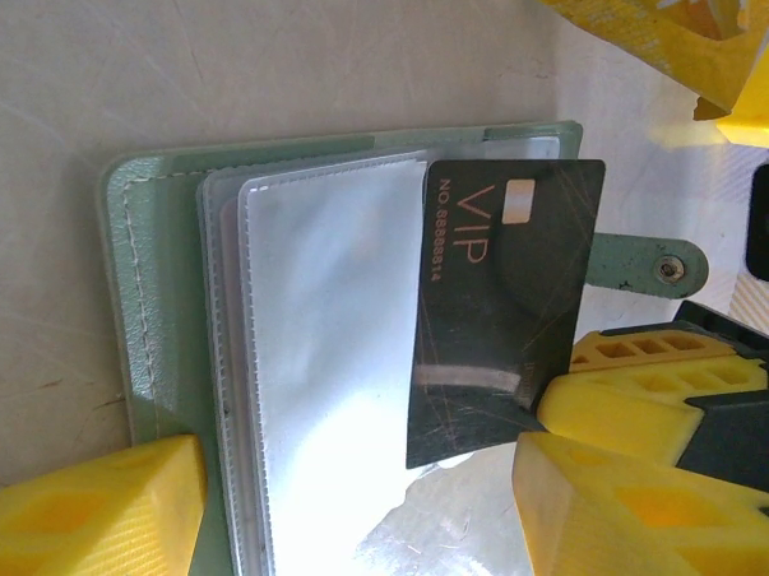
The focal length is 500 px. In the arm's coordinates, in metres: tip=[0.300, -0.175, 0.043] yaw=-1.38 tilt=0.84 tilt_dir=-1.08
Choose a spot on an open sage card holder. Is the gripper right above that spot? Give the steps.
Open sage card holder: at (144, 296)
Where the gripper would land: (309, 434)
Offset right in the image ≈ -0.026 m
Offset up in the image ≈ 0.033 m
Image right, in the arm's axes = (cos(yaw), sin(yaw)) = (cos(-1.38), sin(-1.38)) = (0.190, -0.982)
Image up, in the arm's axes = (-sin(yaw), cos(yaw)) = (0.982, 0.190)
Move = offset right * image right + offset up * image up = -0.026 * (0.190, -0.982) + 0.033 * (0.982, 0.190) = (0.027, 0.032) m
Target = tip + move = (0.300, -0.175) + (0.027, 0.032) = (0.327, -0.143) m
Distance to move = sqrt(0.027^2 + 0.032^2) = 0.042 m
Lined up (within 0.02 m)? 0.042 >= 0.02, so no
